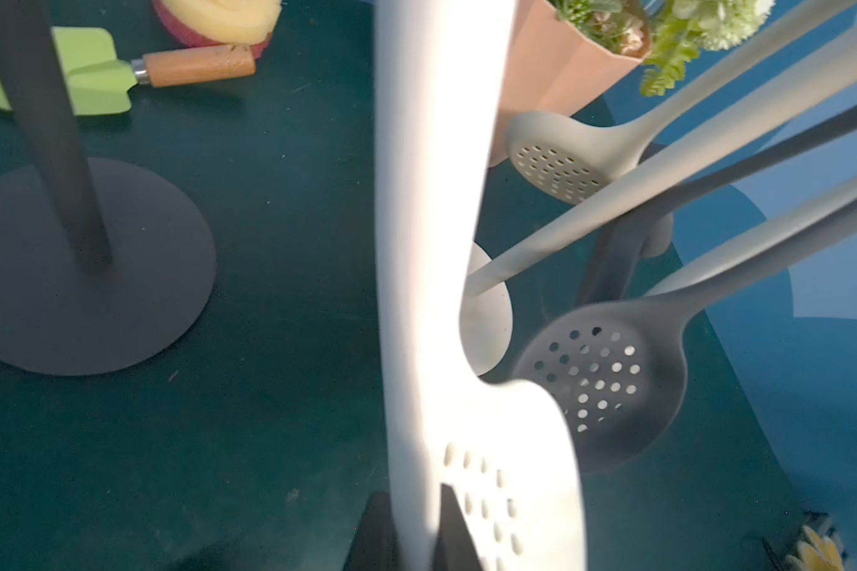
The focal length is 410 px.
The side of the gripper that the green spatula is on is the left.
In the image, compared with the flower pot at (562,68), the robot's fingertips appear lower.
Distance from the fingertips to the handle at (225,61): 333 millimetres.
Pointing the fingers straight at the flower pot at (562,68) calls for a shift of 121 millimetres right and 67 millimetres up.
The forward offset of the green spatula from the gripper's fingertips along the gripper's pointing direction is 253 millimetres.
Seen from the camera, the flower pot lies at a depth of 325 millimetres.
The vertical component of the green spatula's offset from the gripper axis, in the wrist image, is 63 millimetres up.
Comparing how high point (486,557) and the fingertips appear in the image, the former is lower.
